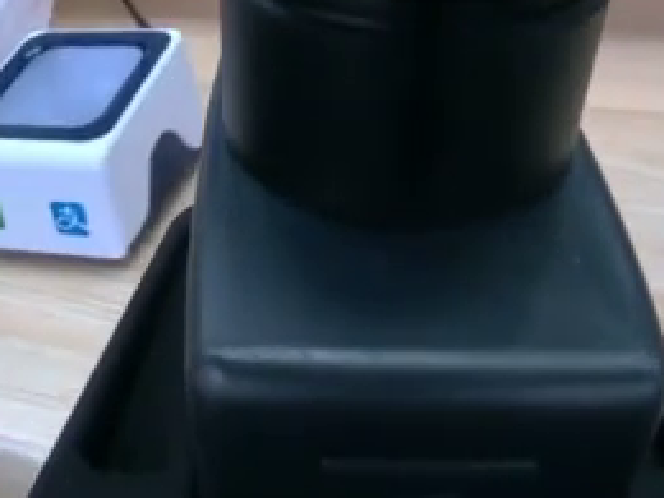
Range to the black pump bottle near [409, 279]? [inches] 2.7 inches
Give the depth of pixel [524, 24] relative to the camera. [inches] 2.5 inches
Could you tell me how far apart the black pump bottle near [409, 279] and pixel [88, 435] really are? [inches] 1.5 inches
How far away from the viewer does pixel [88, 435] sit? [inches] 3.2 inches
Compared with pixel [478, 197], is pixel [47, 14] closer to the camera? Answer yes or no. No
